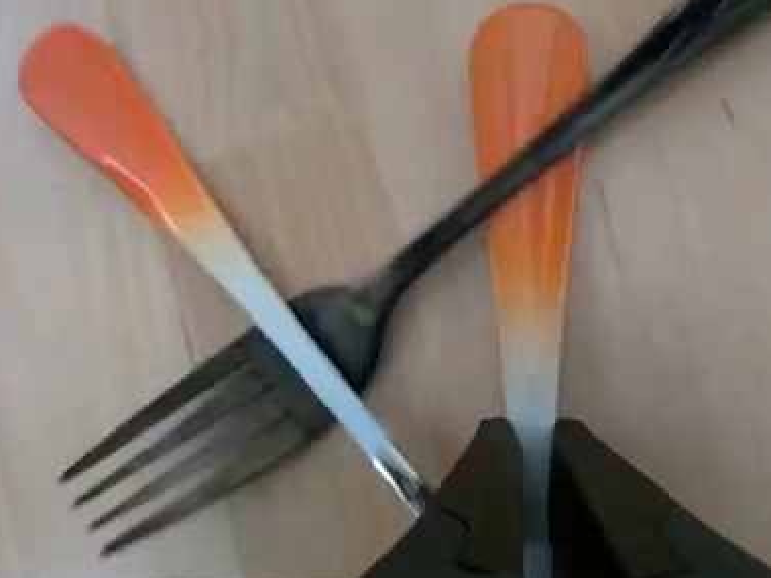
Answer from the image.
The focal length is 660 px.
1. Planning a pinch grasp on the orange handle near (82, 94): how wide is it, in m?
0.016 m
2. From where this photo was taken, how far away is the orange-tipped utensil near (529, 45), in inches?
Looks like 4.3 in.
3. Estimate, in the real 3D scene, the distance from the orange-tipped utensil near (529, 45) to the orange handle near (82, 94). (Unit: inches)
They're about 3.4 in apart.
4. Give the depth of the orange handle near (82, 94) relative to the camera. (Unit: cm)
Its depth is about 12.7 cm.
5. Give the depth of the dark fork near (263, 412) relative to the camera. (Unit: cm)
Around 11.9 cm.
